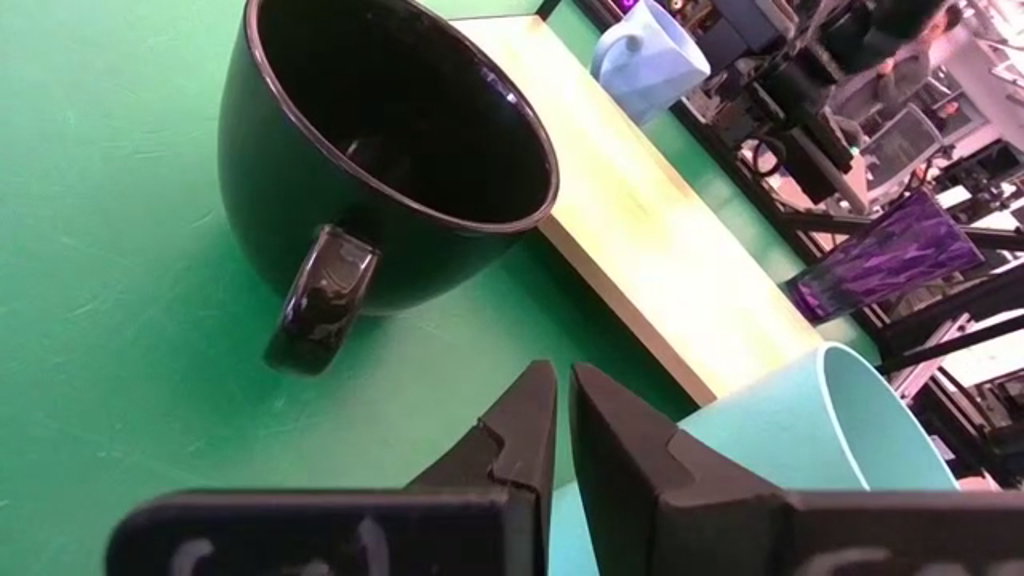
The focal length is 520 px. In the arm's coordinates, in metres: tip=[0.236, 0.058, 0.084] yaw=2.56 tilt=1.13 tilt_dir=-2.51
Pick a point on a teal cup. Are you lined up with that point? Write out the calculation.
Teal cup: pixel (800, 440)
Going straight down, the gripper lands at: (365, 501)
Offset right in the image ≈ 0.069 m
Offset up in the image ≈ 0.000 m
Image right, in the arm's axes = (cos(yaw), sin(yaw)) = (cos(2.56), sin(2.56)) = (-0.836, 0.549)
Image up, in the arm's axes = (-sin(yaw), cos(yaw)) = (-0.549, -0.836)
Move = offset right × image right + offset up × image up = 0.069 × (-0.836, 0.549) + 0.000 × (-0.549, -0.836) = (-0.058, 0.038) m
New position = tip + move = (0.236, 0.058) + (-0.058, 0.038) = (0.178, 0.096) m
Distance to move = √((-0.058)² + 0.038²) = 0.069 m
Lined up (within 0.02 m)? 0.069 ≥ 0.02, so no
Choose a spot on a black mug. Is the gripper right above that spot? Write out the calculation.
Black mug: pixel (384, 160)
Going straight down, the gripper lands at: (365, 501)
Offset right in the image ≈ -0.029 m (measured in the arm's xy plane; from this camera angle, the point appears right of the landing spot)
Offset up in the image ≈ 0.133 m
Image right, in the arm's axes = (cos(yaw), sin(yaw)) = (cos(2.56), sin(2.56)) = (-0.836, 0.549)
Image up, in the arm's axes = (-sin(yaw), cos(yaw)) = (-0.549, -0.836)
Move = offset right × image right + offset up × image up = -0.029 × (-0.836, 0.549) + 0.133 × (-0.549, -0.836) = (-0.049, -0.127) m
New position = tip + move = (0.236, 0.058) + (-0.049, -0.127) = (0.187, -0.069) m
Distance to move = √((-0.049)² + (-0.127)²) = 0.136 m
Lined up (within 0.02 m)? 0.136 ≥ 0.02, so no
